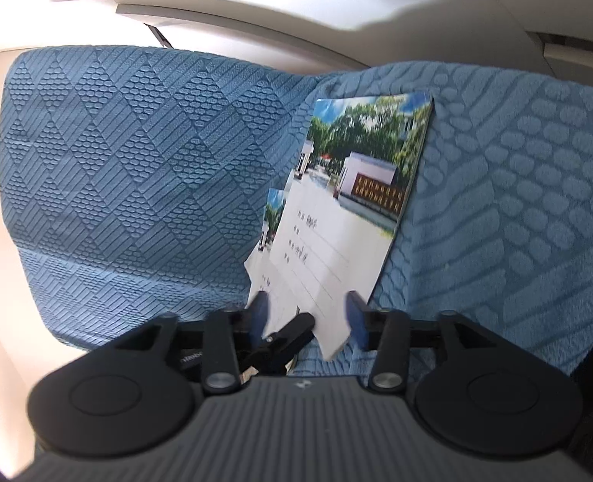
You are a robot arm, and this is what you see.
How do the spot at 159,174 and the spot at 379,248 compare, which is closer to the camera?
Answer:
Looks like the spot at 379,248.
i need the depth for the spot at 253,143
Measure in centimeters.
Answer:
It's roughly 36.9 cm from the lens.
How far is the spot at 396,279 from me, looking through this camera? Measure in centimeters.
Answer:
15.6 cm or so.
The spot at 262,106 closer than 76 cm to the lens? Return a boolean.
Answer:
true
